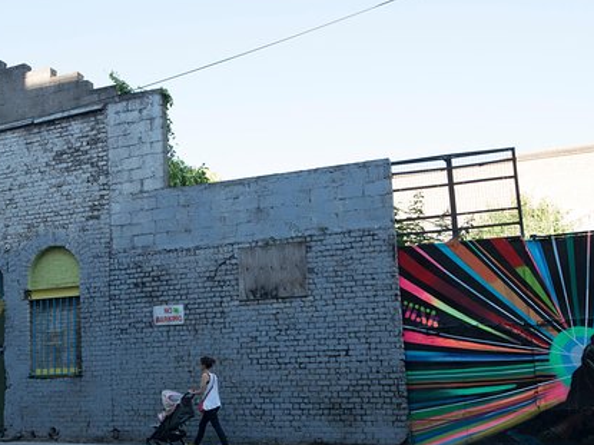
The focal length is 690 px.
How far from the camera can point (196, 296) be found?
40.5 feet

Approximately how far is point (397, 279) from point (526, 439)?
3.05m

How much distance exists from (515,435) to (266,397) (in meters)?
3.92

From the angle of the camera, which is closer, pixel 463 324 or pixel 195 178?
pixel 463 324

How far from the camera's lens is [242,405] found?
1173 centimetres

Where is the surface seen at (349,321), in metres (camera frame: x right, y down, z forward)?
(0.86, 1.63, 11.45)

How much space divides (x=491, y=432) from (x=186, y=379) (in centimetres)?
514

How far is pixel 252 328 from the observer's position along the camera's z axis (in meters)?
11.9

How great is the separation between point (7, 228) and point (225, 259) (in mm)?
4904

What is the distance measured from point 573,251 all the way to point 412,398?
3.30m

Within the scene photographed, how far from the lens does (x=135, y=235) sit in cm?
1287

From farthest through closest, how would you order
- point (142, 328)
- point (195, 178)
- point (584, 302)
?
point (195, 178)
point (142, 328)
point (584, 302)

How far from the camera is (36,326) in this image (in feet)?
43.7

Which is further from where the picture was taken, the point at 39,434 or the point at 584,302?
the point at 39,434

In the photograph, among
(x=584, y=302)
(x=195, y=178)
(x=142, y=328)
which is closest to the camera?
(x=584, y=302)

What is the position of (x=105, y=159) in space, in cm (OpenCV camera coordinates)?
(-376, -124, 1331)

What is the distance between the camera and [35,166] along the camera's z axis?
13.8m

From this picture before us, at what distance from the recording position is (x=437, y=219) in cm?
1191

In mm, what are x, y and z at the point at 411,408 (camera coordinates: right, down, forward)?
(1803, 2952, 11027)

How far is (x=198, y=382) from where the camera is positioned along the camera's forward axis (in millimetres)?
12114

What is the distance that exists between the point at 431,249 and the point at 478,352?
177 centimetres

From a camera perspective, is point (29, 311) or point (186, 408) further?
point (29, 311)

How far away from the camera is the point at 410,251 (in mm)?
11495
